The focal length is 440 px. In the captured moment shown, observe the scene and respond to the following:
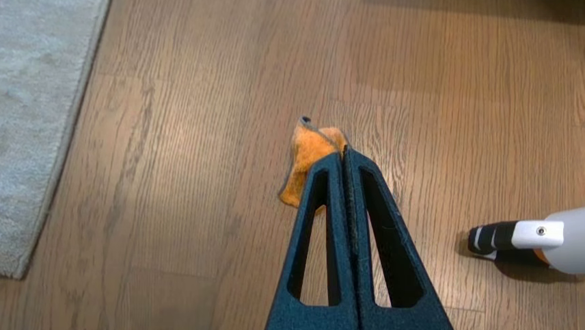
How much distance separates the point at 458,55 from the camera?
2.357ft

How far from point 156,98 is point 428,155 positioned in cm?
43.7

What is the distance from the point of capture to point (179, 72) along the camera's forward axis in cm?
72.6

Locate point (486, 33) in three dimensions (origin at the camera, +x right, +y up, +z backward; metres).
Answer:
(0.323, 0.219, -0.730)

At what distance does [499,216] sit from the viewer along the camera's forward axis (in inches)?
24.92

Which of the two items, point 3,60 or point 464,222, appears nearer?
point 464,222

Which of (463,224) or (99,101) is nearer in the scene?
(463,224)

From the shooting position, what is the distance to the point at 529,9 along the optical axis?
0.74 meters

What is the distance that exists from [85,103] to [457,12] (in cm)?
63.4

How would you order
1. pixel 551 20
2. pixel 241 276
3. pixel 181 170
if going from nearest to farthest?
pixel 241 276 < pixel 181 170 < pixel 551 20

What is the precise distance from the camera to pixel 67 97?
2.338 ft

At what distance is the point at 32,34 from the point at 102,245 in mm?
386

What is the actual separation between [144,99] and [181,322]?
35.1 cm

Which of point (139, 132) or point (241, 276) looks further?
point (139, 132)

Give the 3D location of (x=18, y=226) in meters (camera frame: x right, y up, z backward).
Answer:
(-0.403, -0.091, -0.644)

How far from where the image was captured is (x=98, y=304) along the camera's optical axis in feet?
2.03

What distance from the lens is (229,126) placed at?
69.3 centimetres

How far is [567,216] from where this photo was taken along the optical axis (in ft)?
1.62

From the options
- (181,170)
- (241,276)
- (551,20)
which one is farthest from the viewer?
(551,20)

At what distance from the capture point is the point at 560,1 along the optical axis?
749 mm

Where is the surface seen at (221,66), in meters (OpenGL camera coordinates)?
(-0.118, 0.162, -0.726)

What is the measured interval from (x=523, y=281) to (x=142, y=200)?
0.57 metres

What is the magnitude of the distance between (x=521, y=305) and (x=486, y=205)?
0.15 m
